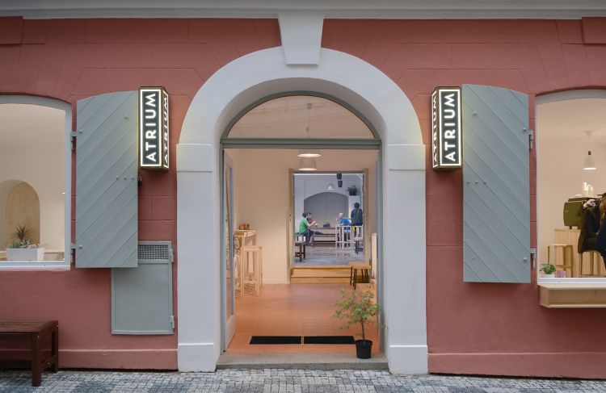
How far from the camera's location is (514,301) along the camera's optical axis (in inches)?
179

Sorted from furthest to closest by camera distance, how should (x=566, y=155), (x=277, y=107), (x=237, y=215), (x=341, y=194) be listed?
(x=341, y=194) → (x=237, y=215) → (x=566, y=155) → (x=277, y=107)

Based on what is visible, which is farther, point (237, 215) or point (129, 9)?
point (237, 215)

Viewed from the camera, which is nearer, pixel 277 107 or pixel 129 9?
pixel 129 9

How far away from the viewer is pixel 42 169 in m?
5.94

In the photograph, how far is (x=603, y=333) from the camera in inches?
177

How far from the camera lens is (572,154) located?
7.09 meters

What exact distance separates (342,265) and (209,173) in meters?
7.24

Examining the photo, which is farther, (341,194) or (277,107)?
(341,194)

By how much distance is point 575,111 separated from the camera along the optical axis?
5352 mm

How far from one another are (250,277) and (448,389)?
17.3 ft

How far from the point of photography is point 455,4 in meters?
4.57

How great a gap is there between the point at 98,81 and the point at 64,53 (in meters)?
0.45

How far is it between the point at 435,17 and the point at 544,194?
7.82 ft

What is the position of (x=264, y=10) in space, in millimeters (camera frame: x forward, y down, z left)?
(4609, -1922, 397)

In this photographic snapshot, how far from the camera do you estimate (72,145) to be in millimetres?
4613

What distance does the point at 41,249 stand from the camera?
505 centimetres

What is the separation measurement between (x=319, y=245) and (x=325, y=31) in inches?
664

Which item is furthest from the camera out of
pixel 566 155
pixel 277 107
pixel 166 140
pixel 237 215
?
pixel 237 215

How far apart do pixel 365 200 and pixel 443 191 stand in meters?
5.85

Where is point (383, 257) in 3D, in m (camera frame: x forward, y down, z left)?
(4.97, 0.68, -0.90)

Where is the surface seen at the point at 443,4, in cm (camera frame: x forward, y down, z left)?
(456, -197, -143)

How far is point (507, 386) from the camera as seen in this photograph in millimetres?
4254
